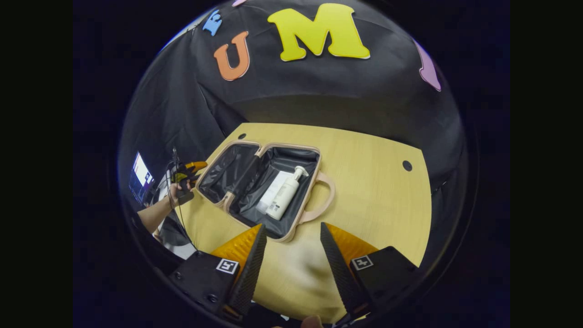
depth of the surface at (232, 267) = 6.8 cm.
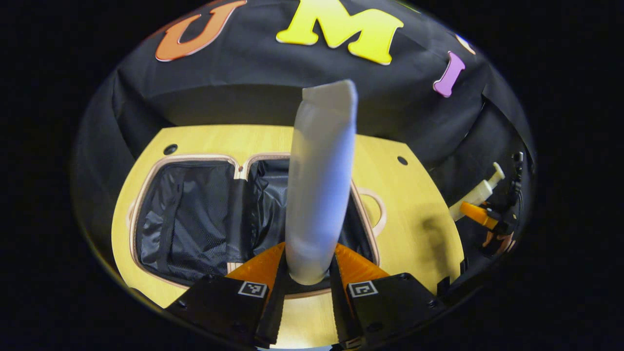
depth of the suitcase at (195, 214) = 19.8 cm.
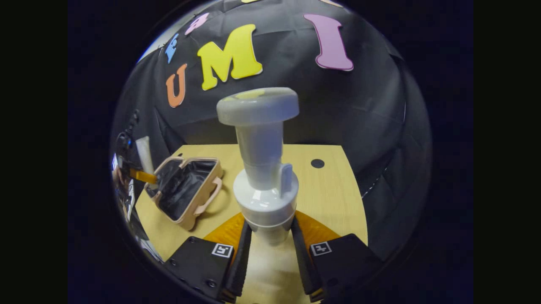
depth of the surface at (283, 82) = 50.5 cm.
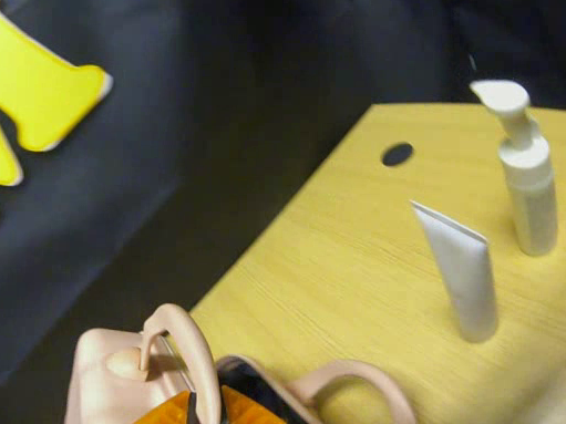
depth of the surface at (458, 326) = 27.6 cm.
